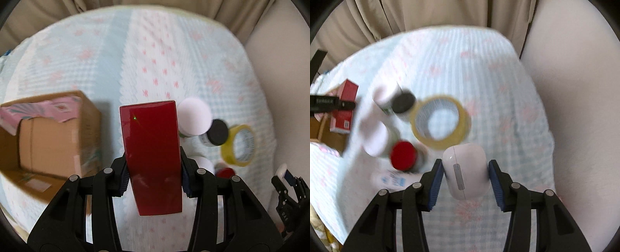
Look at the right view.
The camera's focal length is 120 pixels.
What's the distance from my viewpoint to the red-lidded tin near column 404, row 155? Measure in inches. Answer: about 6.9 in
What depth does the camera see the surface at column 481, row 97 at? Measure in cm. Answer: about 25.7 cm
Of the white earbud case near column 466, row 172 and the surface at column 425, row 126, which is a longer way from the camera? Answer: the surface at column 425, row 126
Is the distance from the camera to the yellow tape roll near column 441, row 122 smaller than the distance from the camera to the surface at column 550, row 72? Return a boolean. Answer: true
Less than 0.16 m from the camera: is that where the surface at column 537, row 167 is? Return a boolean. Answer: false
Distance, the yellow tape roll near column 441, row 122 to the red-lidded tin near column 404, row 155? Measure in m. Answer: about 0.098 m
